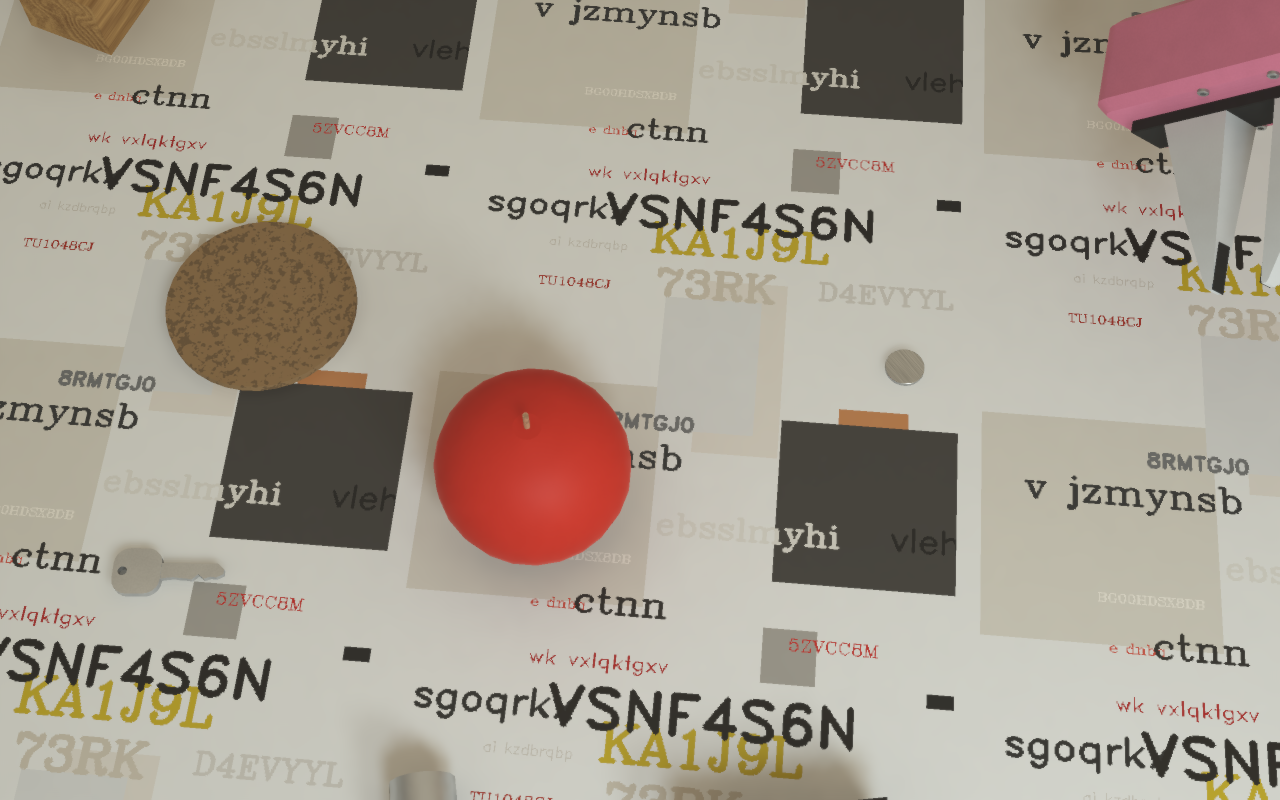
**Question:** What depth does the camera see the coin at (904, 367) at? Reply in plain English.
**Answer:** The camera is separated from the coin at (904, 367) by 85.0 centimetres.

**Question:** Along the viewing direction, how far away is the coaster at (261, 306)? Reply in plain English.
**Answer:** From the lens, the coaster at (261, 306) is about 86.5 centimetres away.

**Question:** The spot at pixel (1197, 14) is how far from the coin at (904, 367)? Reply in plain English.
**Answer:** The distance separating the coin at (904, 367) and the spot at pixel (1197, 14) is roughly 19.8 centimetres.

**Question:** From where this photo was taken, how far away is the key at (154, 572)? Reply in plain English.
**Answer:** The camera is separated from the key at (154, 572) by 80.6 centimetres.

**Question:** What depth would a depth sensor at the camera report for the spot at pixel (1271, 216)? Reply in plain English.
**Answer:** The spot at pixel (1271, 216) is at a depth of 73.5 centimetres.

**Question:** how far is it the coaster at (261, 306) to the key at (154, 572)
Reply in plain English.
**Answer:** The Euclidean distance from the coaster at (261, 306) to the key at (154, 572) measures 13.7 centimetres.

